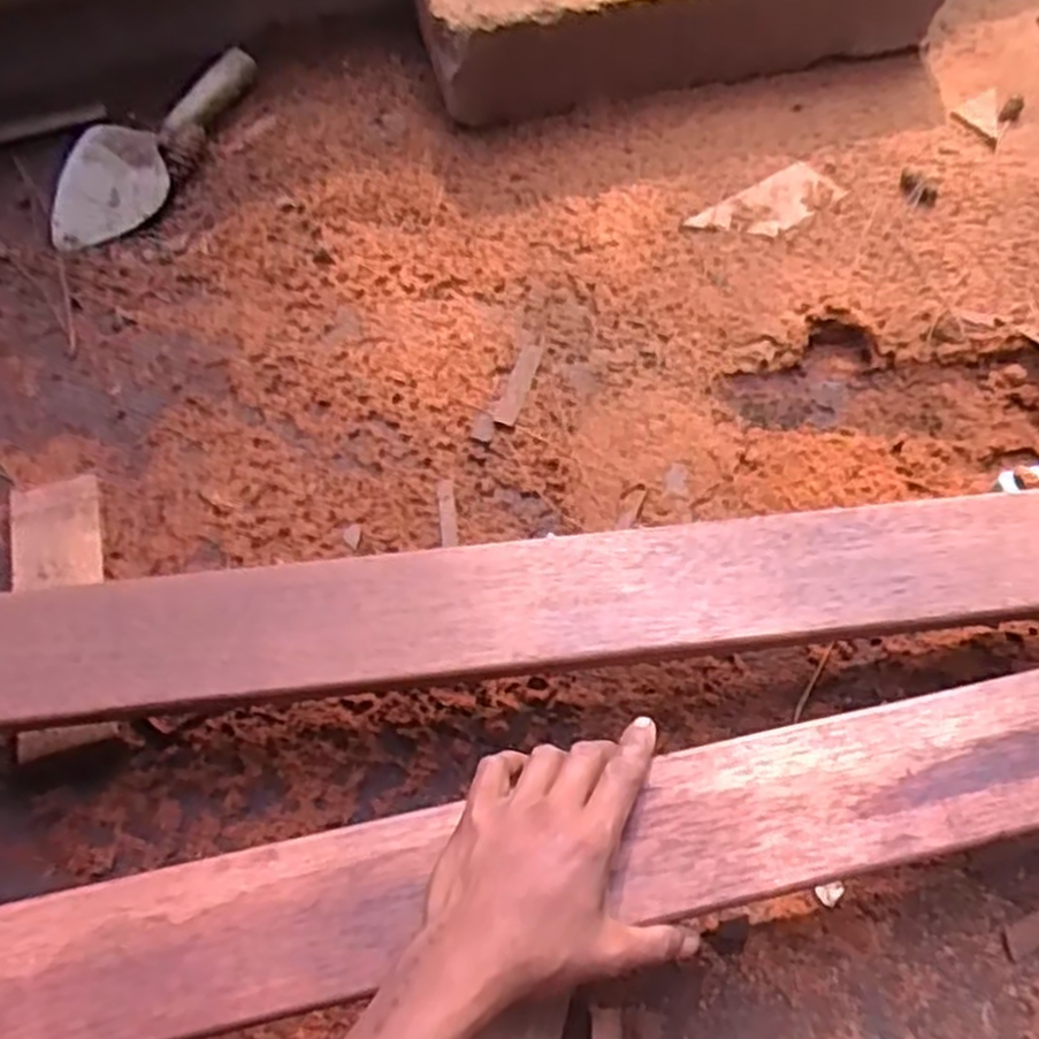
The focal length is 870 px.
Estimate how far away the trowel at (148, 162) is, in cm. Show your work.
Edge pixels: (226, 51), (81, 250)
Physical span ≈ 23.2 cm
Span in the image = √((226 − 81)² + (250 − 51)²) = 246 px
Distance from the camera = focal length × physical span ÷ span in the image = 870 × 23.2 ÷ 246 = 82.0 cm
